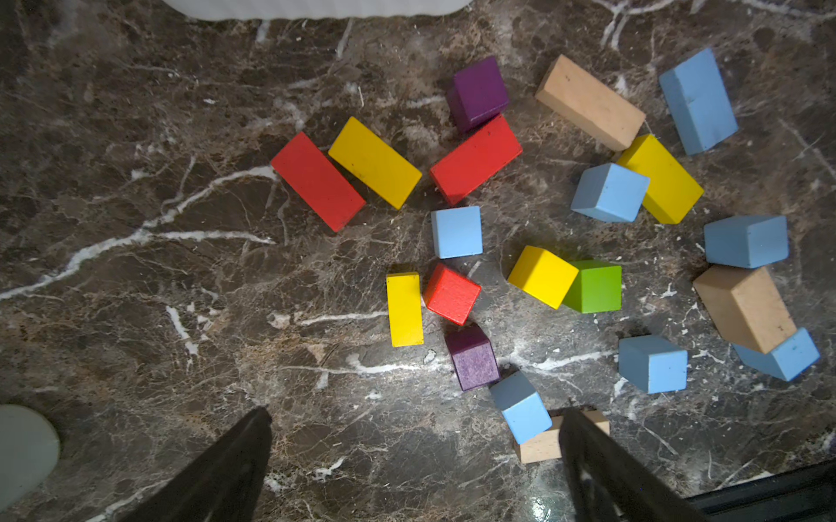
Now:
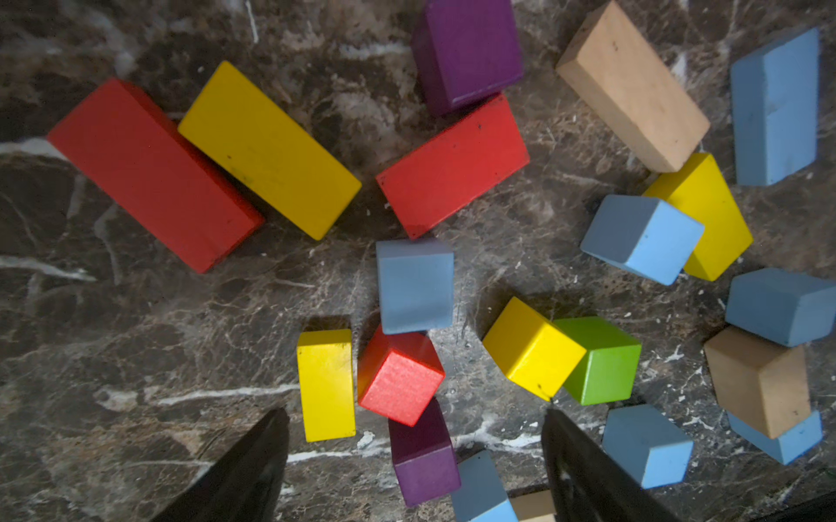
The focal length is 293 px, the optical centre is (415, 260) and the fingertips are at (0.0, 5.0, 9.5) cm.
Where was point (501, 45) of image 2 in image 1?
[495, 87]
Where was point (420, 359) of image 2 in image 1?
[464, 276]
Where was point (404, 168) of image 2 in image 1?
[445, 162]
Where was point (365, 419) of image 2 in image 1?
[429, 339]
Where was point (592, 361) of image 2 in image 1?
[584, 279]
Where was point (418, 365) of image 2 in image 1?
[463, 279]
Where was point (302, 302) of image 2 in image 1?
[387, 254]
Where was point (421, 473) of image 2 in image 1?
[469, 365]
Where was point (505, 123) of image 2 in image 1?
[504, 130]
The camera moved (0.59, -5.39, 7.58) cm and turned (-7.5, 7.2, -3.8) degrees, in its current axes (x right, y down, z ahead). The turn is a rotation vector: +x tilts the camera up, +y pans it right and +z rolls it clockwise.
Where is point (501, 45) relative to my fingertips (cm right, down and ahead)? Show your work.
Same point in image 1: (495, 87)
Lens distortion: small
With the camera's turn undone = (495, 87) rotated by (7.5, -7.2, 3.8) degrees = (475, 42)
Disparity in x = 475 - 501 = -26 px
Pixels from centre = 475 - 415 = 60 px
Depth = (focal length * move right - pixels from centre * move ahead) / disparity = (293 * 0.59 - 60 * 7.58) / (-26) = (172.87 - 454.8) / (-26) = -281.93 / (-26) = 10.8 cm
Right of the camera ≈ 3.2 cm
Down from the camera ≈ -7.5 cm
From the fingertips = (right, down, depth) - fingertips = (3.2, -7.5, 10.8) - (0.0, 5.0, 9.5) = (3.2, -12.5, 1.3) cm
Between the fingers? no
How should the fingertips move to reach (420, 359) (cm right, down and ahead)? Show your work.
Same point in image 1: (464, 276)
Lens distortion: small
With the camera's turn undone = (464, 276) rotated by (7.5, -7.2, 3.8) degrees = (427, 240)
Disparity in y = 240 - 359 = -119 px
Pixels from centre = 240 - 260 = -20 px
Depth = (focal length * move down - pixels from centre * move ahead) / disparity = (293 * (-5.39) - (-20) * 7.58) / (-119) = (-1579.27 - (-151.6)) / (-119) = -1427.67 / (-119) = 12.0 cm
Right of the camera ≈ 0.2 cm
Down from the camera ≈ 3.8 cm
From the fingertips = (right, down, depth) - fingertips = (0.2, 3.8, 12.0) - (0.0, 5.0, 9.5) = (0.2, -1.2, 2.5) cm
Between the fingers? no
